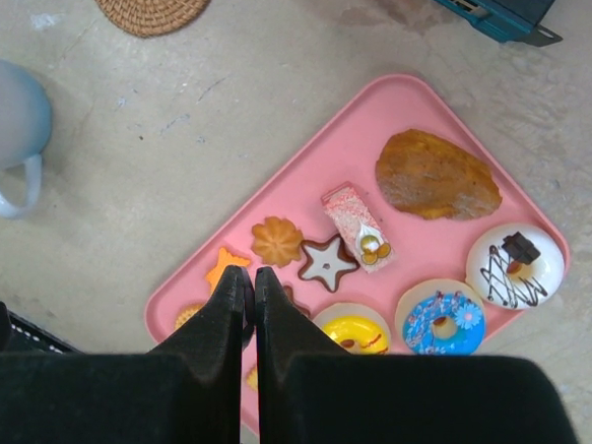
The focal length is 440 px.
The depth of the point at (340, 106) is 34.8 cm.
Of the two, the point at (570, 307) and the point at (520, 235), the farther is the point at (570, 307).
The point at (453, 257) has a depth from the camera of 37.1 cm.
